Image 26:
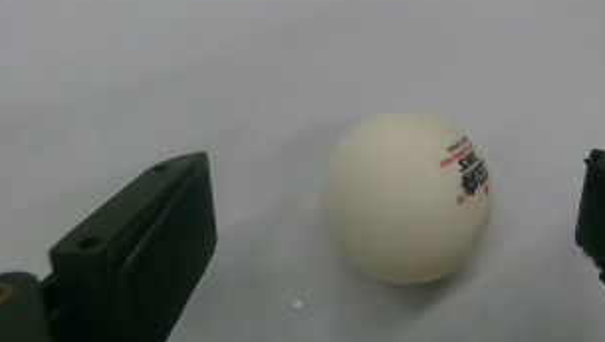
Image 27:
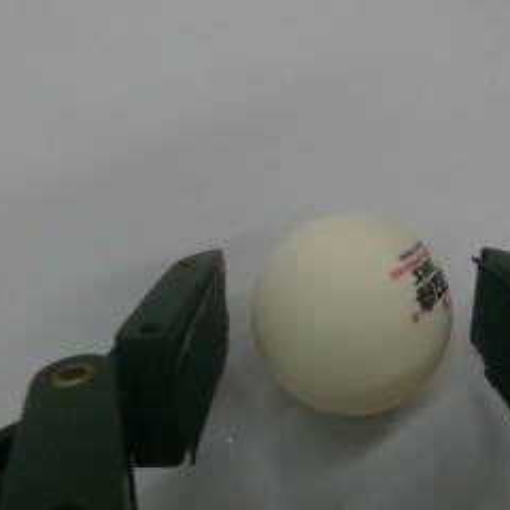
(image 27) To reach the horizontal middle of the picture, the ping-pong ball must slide left.
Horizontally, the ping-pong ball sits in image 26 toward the right.
